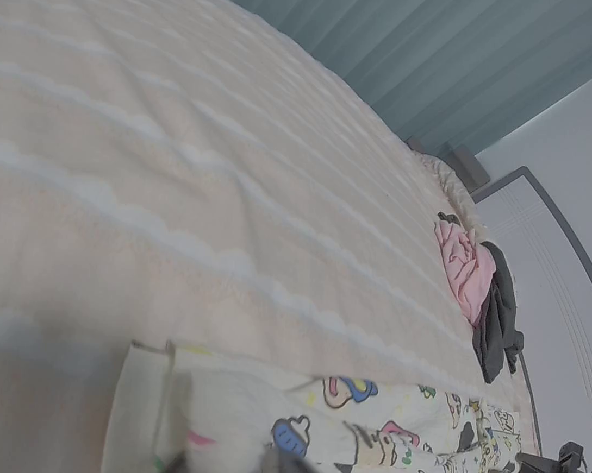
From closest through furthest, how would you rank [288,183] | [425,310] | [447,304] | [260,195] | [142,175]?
[142,175] < [260,195] < [288,183] < [425,310] < [447,304]

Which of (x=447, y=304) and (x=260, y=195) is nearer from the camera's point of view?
(x=260, y=195)

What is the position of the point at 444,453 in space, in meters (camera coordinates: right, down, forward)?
(0.144, 0.179, 0.194)

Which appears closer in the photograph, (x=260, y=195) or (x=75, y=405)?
(x=75, y=405)

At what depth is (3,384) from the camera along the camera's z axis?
0.052 metres

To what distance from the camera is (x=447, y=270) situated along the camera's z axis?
0.539 meters

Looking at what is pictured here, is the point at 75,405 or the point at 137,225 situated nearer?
the point at 75,405

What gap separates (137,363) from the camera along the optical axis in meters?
0.089

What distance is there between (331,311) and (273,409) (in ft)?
0.384

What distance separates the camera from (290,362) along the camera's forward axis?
0.145m

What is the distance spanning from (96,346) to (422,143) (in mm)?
1906

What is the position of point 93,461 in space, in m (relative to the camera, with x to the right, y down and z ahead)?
(-0.066, 0.073, 0.058)

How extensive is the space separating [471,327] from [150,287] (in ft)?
1.948

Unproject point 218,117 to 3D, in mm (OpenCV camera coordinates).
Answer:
(-65, -110, 246)

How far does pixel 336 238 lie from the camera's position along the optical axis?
0.266 m

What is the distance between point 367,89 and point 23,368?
5.267ft

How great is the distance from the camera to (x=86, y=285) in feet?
0.306

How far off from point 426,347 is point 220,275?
0.848 ft

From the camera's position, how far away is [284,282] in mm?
179

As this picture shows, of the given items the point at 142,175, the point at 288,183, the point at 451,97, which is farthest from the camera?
the point at 451,97

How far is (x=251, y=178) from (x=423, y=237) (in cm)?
42.0

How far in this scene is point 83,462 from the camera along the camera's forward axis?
55mm

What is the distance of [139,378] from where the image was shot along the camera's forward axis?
3.33 inches
